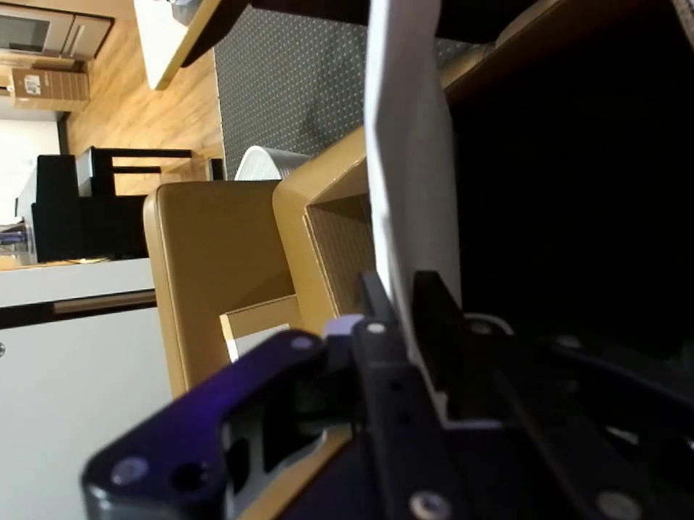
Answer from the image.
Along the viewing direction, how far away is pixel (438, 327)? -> From the lens, pixel (438, 327) is about 0.142 m away.
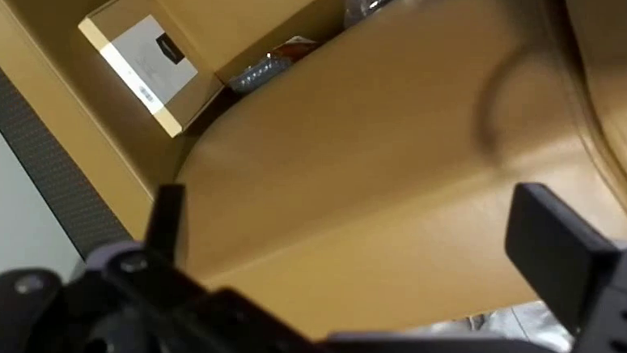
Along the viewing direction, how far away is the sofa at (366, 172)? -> From the lens, the sofa at (366, 172) is about 0.572 m away.
